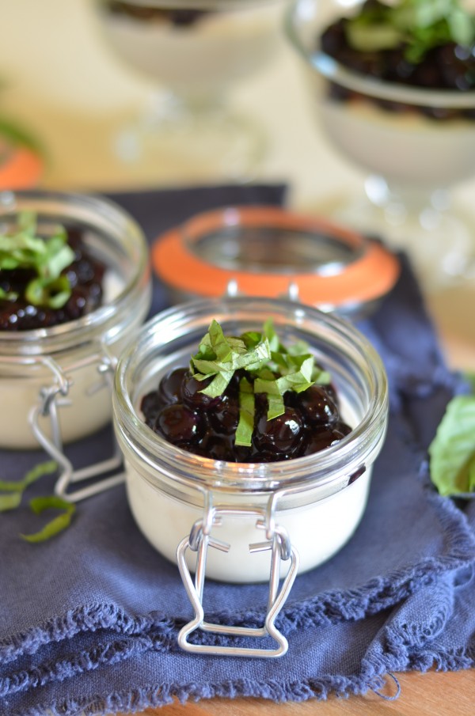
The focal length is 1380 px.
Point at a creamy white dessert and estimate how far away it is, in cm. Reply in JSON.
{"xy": [239, 564], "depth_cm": 42.7}
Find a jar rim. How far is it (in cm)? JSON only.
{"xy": [250, 472], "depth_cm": 40.1}
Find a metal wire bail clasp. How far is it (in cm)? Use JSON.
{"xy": [275, 592], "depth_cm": 40.4}
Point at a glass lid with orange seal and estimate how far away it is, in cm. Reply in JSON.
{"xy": [275, 260], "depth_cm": 54.5}
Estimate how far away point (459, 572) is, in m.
0.44
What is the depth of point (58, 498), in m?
0.47
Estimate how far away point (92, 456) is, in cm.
48.7
